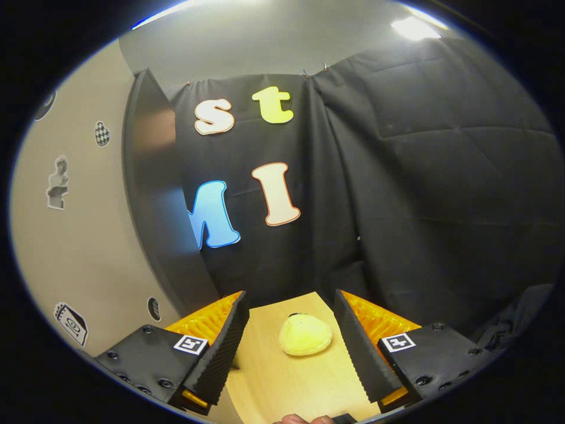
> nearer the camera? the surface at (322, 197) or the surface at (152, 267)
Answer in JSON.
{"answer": "surface at (152, 267)"}
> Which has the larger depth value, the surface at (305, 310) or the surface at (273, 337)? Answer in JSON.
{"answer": "surface at (305, 310)"}
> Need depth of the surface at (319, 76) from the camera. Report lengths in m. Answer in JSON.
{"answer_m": 0.798}
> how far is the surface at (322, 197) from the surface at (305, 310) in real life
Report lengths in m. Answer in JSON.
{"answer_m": 0.559}
